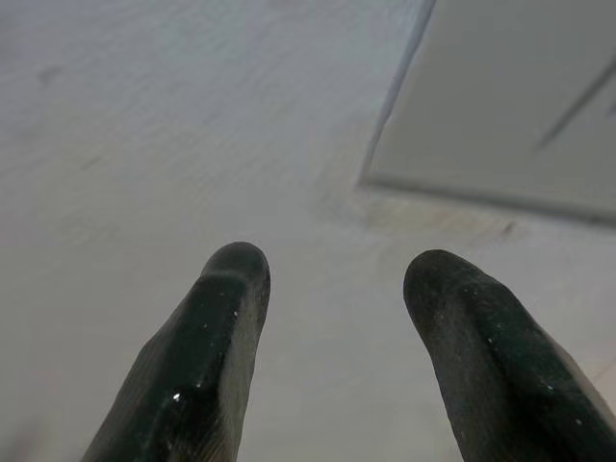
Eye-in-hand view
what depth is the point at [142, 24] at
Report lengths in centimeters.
14.1cm.
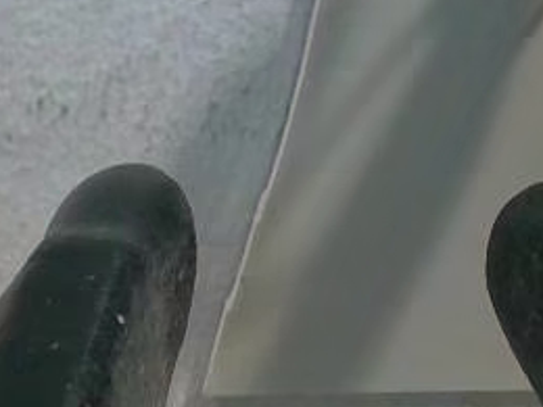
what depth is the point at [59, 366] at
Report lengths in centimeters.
6.5cm.
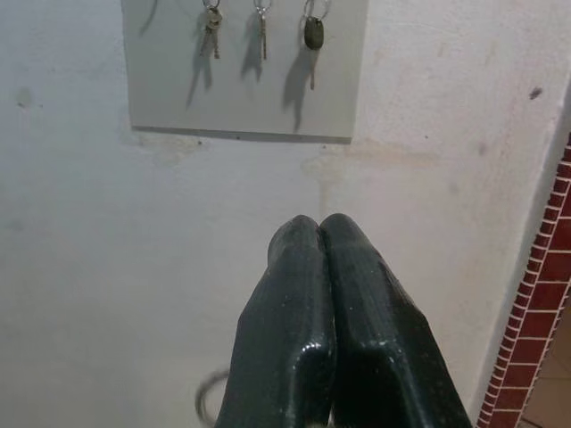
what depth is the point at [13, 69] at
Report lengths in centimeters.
46.3cm.
